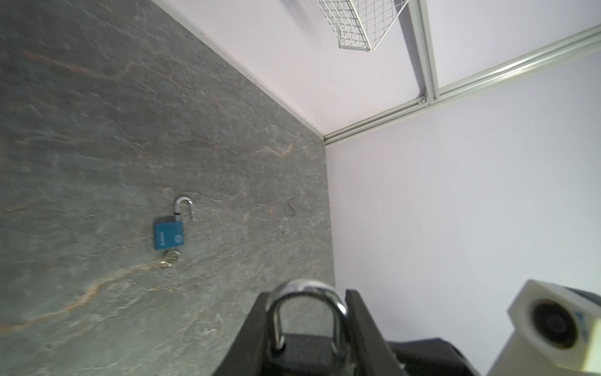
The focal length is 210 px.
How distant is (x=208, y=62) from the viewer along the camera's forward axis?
44.0cm

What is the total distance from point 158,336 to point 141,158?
231 mm

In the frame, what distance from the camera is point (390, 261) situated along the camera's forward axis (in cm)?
67.0

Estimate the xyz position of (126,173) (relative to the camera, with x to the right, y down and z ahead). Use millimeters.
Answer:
(-245, -15, 290)

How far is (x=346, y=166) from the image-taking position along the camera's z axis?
82.1cm

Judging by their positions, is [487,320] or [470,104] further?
[470,104]

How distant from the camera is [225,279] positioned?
37.8 cm

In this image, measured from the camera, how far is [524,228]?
523 millimetres

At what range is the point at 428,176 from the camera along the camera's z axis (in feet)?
2.172

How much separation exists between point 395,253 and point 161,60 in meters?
0.734

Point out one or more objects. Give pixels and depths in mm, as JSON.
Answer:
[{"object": "silver shackle", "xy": [338, 306], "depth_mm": 77}, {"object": "black padlock", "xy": [305, 352], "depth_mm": 75}]

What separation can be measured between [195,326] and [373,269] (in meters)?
0.542

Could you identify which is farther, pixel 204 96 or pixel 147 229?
pixel 204 96

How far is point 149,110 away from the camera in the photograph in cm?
33.0

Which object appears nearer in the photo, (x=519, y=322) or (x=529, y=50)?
(x=519, y=322)

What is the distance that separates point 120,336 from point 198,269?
11.1 centimetres

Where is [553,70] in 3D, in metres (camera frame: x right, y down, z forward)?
(0.650, -0.280, 0.548)

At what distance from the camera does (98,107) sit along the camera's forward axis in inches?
10.95
